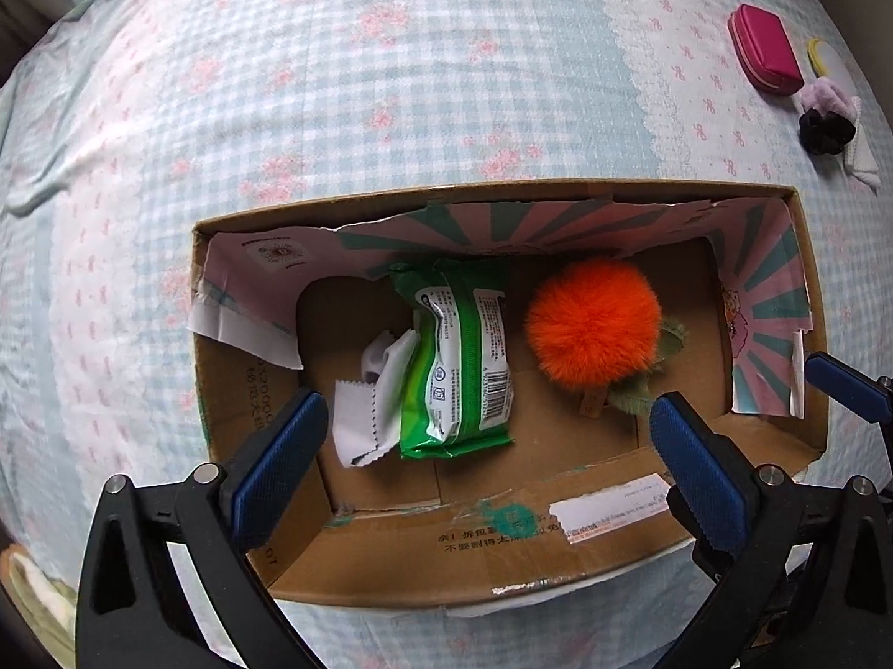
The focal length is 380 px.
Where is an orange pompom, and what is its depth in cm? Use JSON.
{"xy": [591, 323], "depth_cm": 18.4}
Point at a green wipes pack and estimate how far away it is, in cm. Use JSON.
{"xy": [457, 385], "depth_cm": 18.5}
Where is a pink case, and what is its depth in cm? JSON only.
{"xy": [764, 51], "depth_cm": 26.0}
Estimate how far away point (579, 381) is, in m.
0.192
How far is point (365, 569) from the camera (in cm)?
13.8
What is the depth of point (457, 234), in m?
0.182
